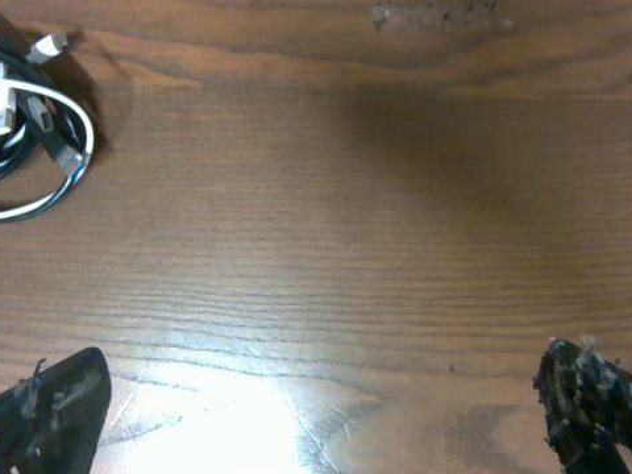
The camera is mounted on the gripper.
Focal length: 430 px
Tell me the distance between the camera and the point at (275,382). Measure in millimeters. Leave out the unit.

245

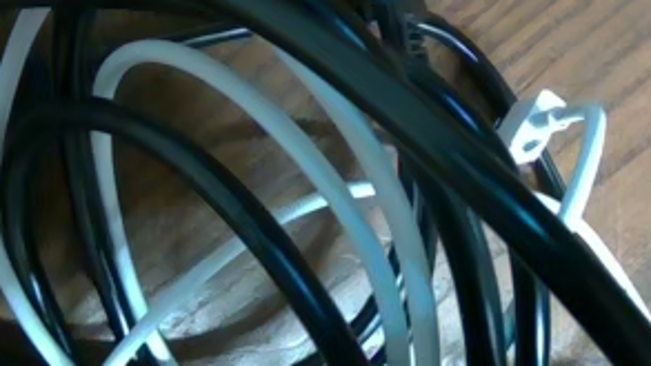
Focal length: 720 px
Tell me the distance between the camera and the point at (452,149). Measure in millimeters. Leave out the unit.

71

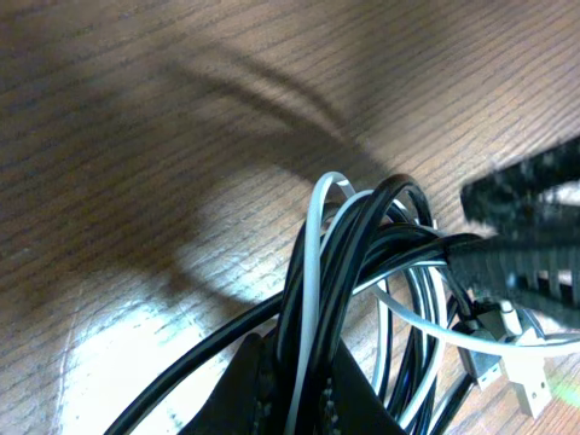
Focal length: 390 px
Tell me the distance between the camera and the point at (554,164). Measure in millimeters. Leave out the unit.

99

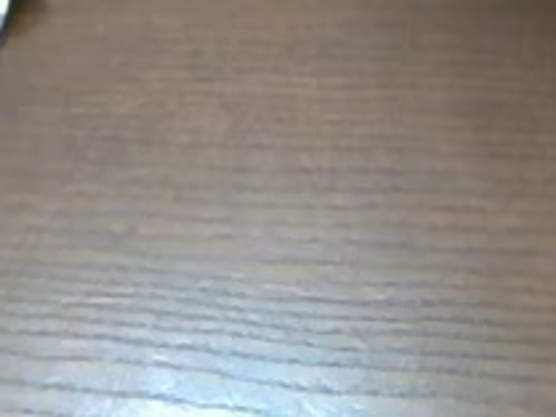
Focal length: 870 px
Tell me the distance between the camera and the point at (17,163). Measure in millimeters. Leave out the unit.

264

